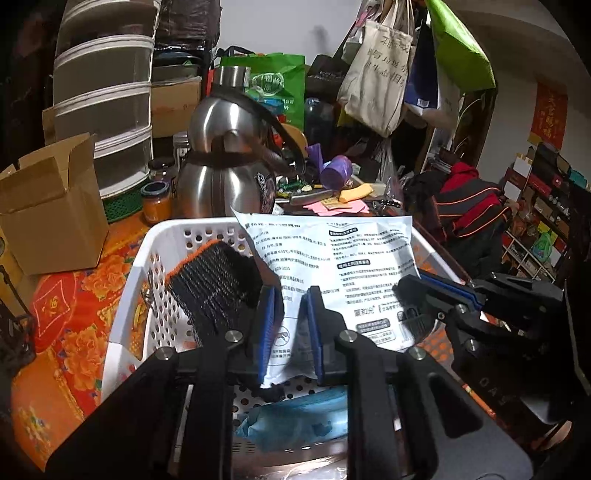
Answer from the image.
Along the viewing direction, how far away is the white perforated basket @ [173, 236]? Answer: 20.9 centimeters
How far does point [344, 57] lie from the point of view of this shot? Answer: 66.0 centimeters
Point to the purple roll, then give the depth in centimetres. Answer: [336, 170], 51.1 centimeters
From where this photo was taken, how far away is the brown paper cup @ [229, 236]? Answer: not in frame
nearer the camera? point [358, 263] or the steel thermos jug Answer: point [358, 263]
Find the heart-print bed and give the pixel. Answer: not in frame
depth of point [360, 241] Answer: 16.0 centimeters
